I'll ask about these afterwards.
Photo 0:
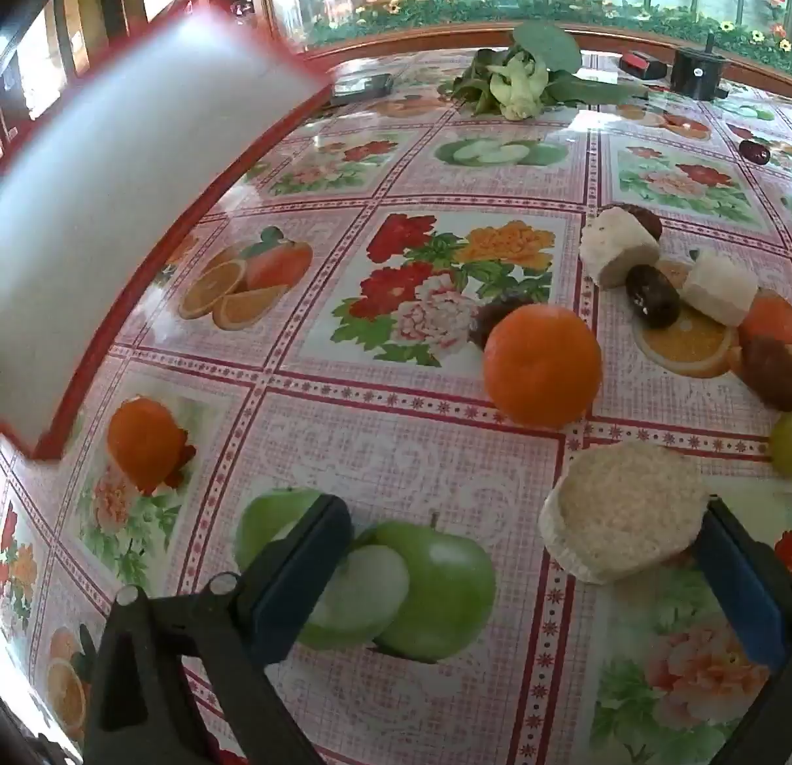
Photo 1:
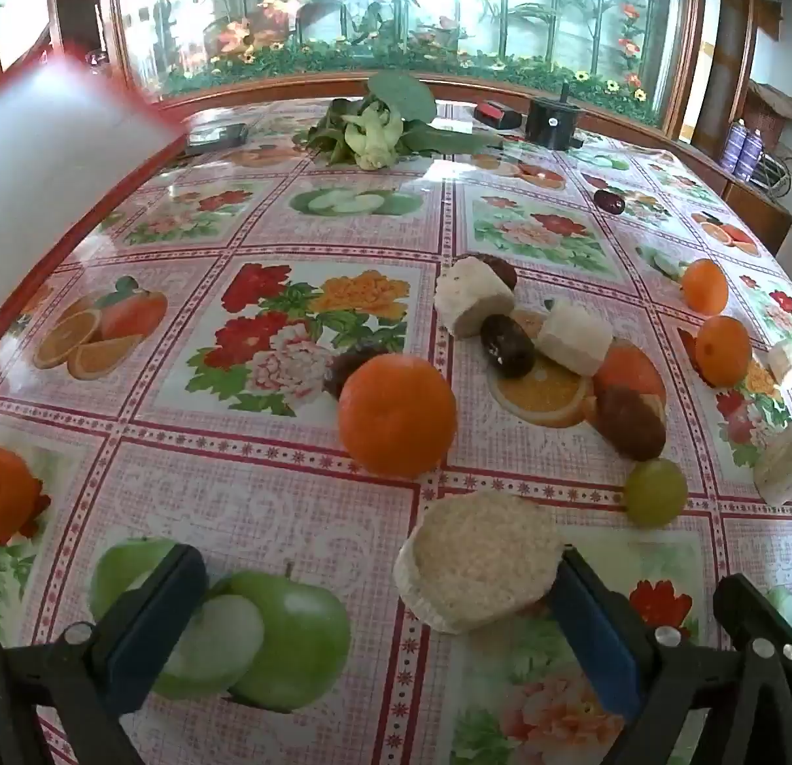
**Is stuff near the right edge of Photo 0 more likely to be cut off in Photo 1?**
No

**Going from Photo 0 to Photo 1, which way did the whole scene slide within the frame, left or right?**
Left

